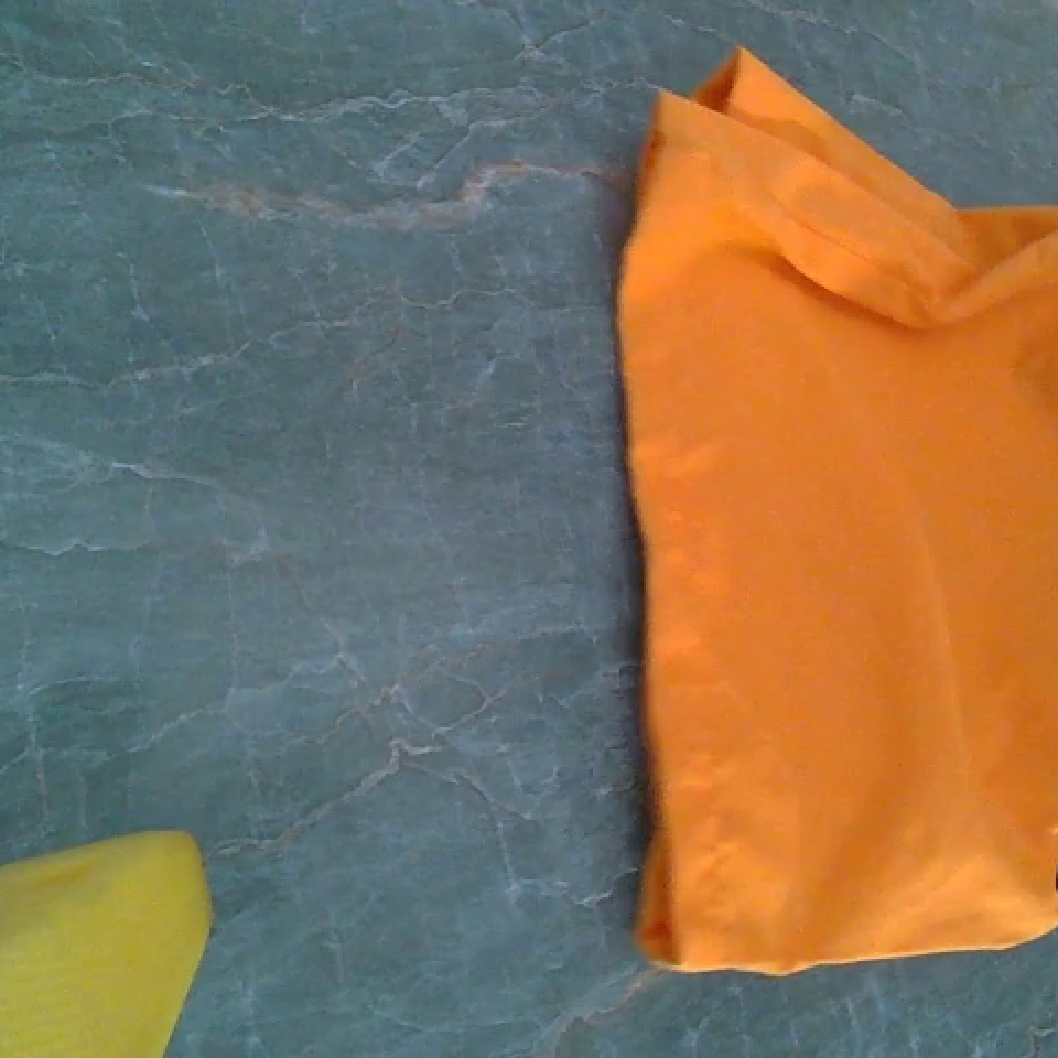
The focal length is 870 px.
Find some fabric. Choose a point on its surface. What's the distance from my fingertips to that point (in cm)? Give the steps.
Where the fingertips would meet: pixel (628, 852), depth: about 9.4 cm
Fabric: pixel (984, 472), depth: about 36.6 cm
Ahead = object depth - fingertip depth = 36.6 - 9.4 = 27.2 cm
Right of the fingertips: about 15.4 cm
Down from the fingertips: about -5.9 cm
Total distance = sqrt(ahead^2 + right^2 + down^2) = sqrt(27.2^2 + 15.4^2 + (-5.9)^2) = 31.8 cm
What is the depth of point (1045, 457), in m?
0.380
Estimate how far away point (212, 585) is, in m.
0.223
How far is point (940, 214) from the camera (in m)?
0.376
